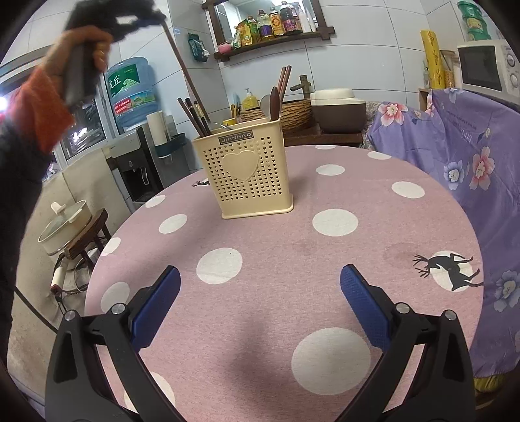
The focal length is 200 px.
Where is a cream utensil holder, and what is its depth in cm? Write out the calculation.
Position in the image: (244, 163)
Edge pixels: (208, 178), (286, 163)
Span in the image = √((286 − 208)² + (178 − 163)²) = 79 px
Physical span ≈ 12.9 cm
Depth = focal length × physical span / span in the image = 200 × 12.9 / 79 = 32.7 cm
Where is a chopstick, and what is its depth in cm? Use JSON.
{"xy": [195, 125], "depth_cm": 31.4}
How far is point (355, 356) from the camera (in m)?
0.125
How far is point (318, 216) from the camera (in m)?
0.311
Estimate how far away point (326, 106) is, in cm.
66.0
